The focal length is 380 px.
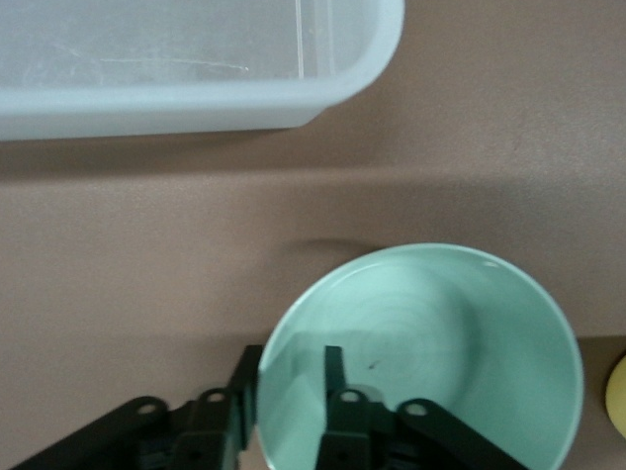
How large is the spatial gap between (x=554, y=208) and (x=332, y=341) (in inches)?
4.66

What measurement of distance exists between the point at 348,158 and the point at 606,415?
18.2cm

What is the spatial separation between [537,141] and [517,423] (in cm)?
11.9

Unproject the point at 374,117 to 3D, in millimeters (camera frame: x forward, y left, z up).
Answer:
(165, -26, 51)

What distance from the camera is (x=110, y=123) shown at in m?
0.114

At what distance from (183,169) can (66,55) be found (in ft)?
0.212

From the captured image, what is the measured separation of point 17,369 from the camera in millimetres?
175

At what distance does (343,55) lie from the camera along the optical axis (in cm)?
9.6

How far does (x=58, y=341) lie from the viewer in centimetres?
17.4

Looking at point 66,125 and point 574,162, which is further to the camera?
point 574,162

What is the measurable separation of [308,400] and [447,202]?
10.7cm

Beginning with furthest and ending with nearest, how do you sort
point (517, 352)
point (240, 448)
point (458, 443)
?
point (517, 352), point (240, 448), point (458, 443)

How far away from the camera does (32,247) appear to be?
167 mm

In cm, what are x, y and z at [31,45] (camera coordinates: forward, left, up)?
(15.7, 11.5, 7.7)

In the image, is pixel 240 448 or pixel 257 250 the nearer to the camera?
pixel 240 448

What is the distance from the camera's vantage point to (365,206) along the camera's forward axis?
0.171 meters

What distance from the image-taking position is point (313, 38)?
0.159m

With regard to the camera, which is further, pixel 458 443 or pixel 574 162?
pixel 574 162

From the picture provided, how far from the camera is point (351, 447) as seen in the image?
88 millimetres

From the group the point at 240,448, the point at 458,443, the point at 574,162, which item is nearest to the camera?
the point at 458,443

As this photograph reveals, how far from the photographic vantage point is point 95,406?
17.9cm

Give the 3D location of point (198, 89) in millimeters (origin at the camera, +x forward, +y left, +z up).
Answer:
(71, 21, 27)

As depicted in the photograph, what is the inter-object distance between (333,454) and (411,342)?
0.094m
